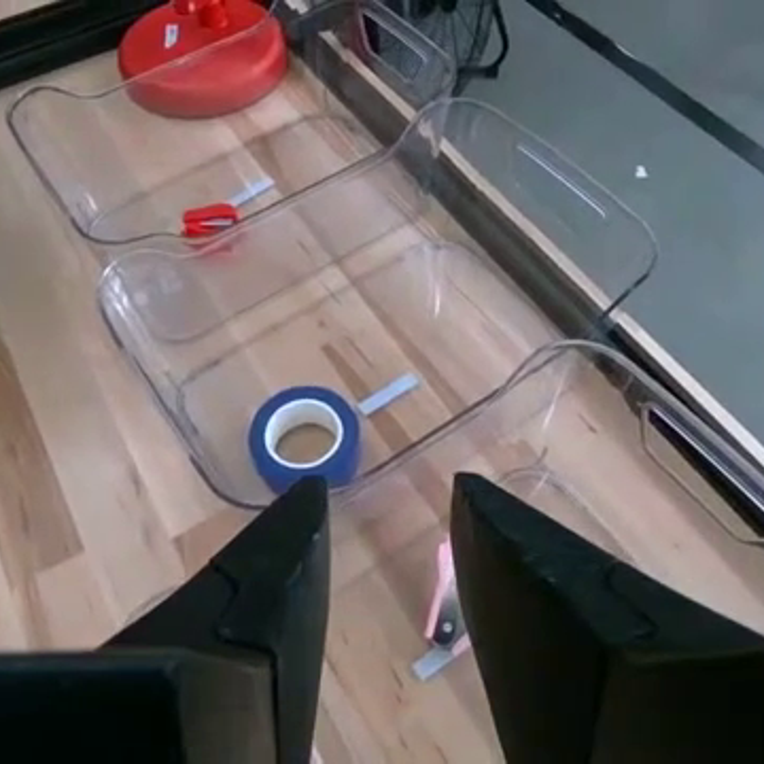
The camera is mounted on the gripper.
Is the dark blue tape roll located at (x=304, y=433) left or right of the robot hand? left
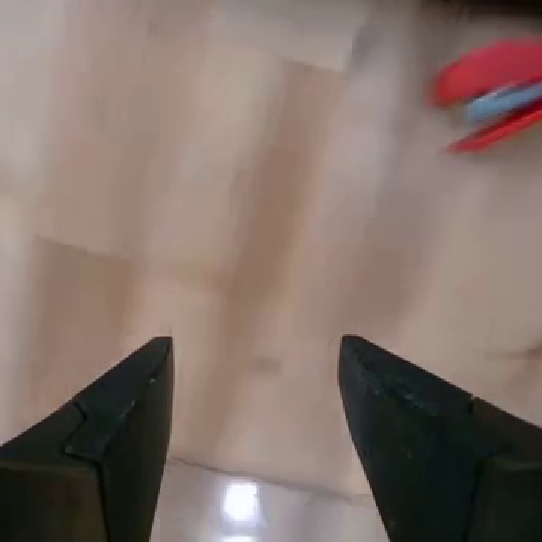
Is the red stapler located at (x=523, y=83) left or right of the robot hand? right
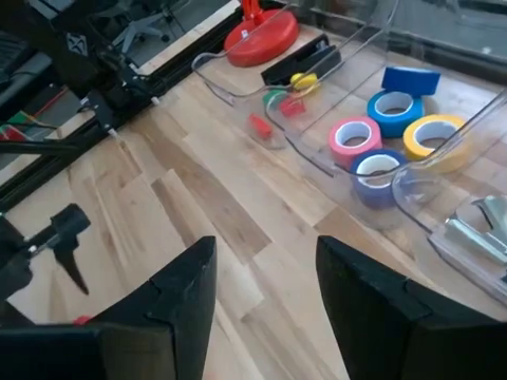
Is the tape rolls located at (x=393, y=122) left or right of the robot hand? right
